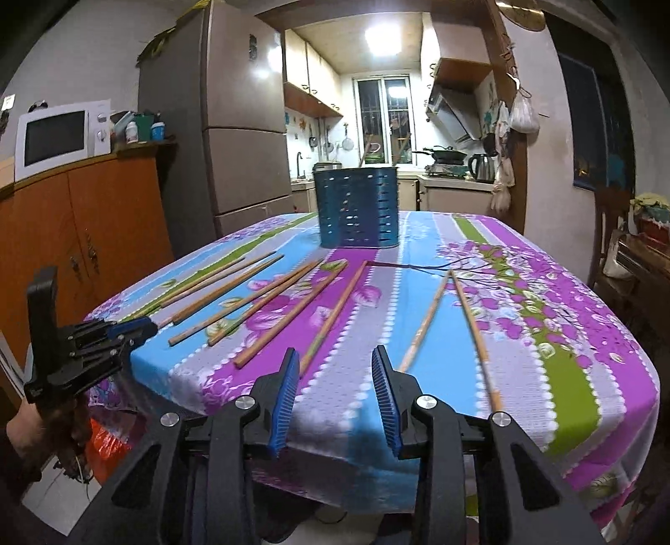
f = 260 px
Q: i need the depth for the surface at x=441, y=77
Give it in m. No need to be exact. Just the number.
A: 1.38
Q: The surface at x=279, y=130 is how far from the camera? Give it in m. No need to be exact. Just the number.
A: 1.14
Q: Which one is more distant from the lens: the surface at x=288, y=226 or the surface at x=406, y=343?
A: surface at x=288, y=226
Q: Give the depth of the surface at x=402, y=75 relative to the camera. Give it in m. No need to be exact. Just the number.
A: 2.54
Q: distance from camera to the surface at x=341, y=489? Give it in m. No need to be exact. Just the number.
A: 0.15
Q: What's the camera depth reading for the surface at x=400, y=330? Give it in m. No need to be exact. Just the number.
A: 0.22
Q: Please determine how far apart the surface at x=279, y=130 and the surface at x=400, y=330 are. Give it in m. No need to be exact. Just the number.
A: 1.30
